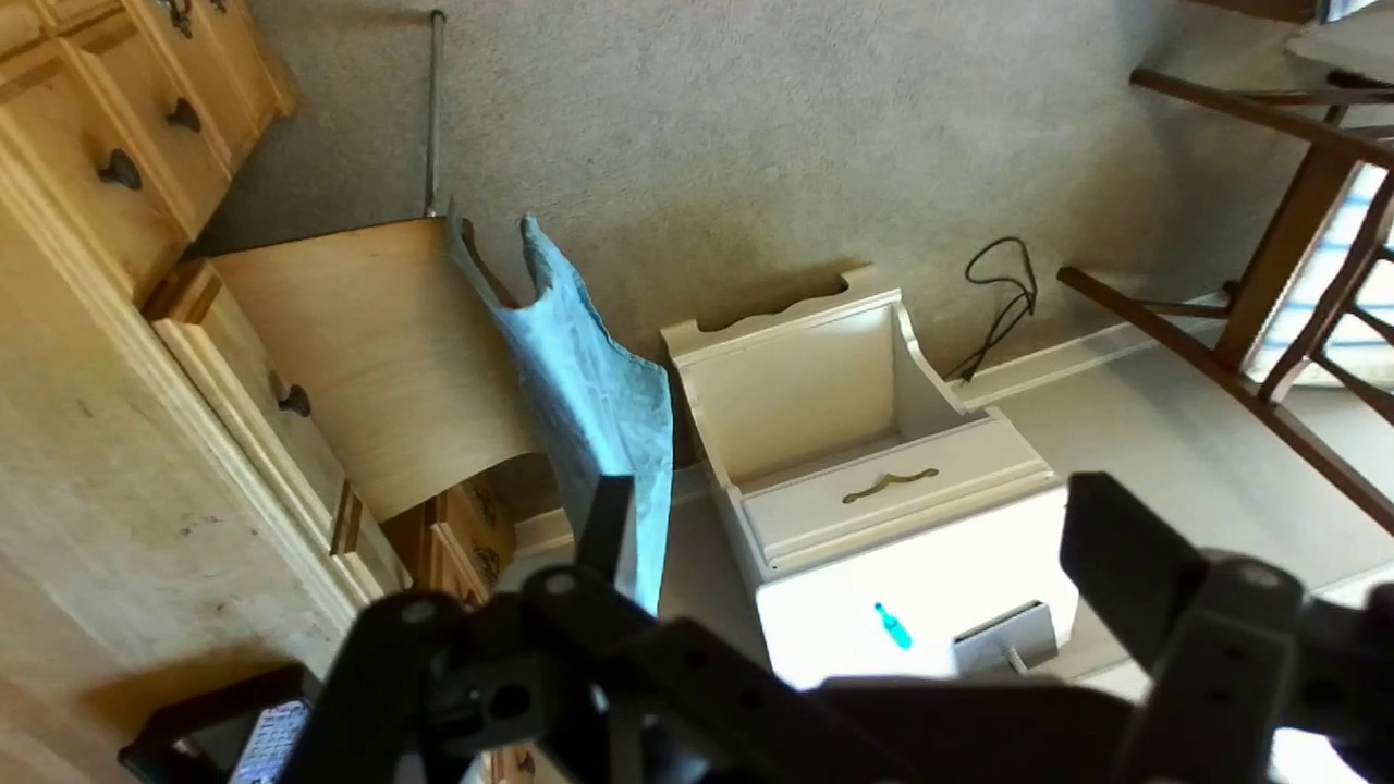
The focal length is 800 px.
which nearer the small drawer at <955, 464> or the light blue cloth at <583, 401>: the light blue cloth
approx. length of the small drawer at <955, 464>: 40.9 centimetres
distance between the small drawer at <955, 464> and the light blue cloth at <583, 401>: 66.3 centimetres
